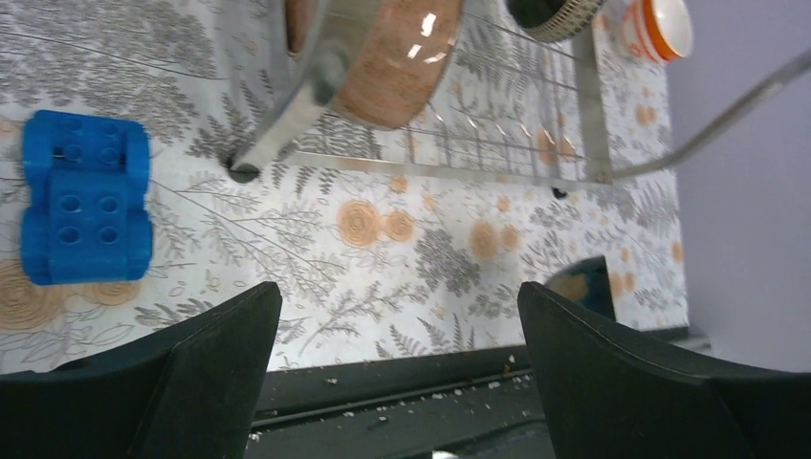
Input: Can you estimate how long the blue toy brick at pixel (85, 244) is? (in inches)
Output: 3.7 inches
